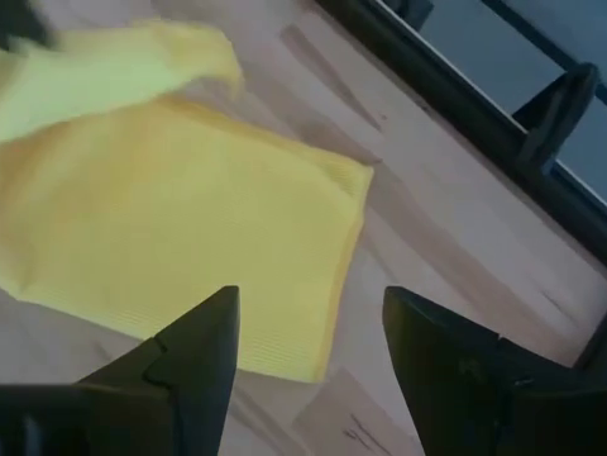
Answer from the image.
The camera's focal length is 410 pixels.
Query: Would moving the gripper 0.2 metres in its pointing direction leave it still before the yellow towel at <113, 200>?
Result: No
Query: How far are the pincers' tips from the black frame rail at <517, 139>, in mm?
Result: approx 246 millimetres
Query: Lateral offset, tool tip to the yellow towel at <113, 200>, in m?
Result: Roughly 0.107 metres to the left.
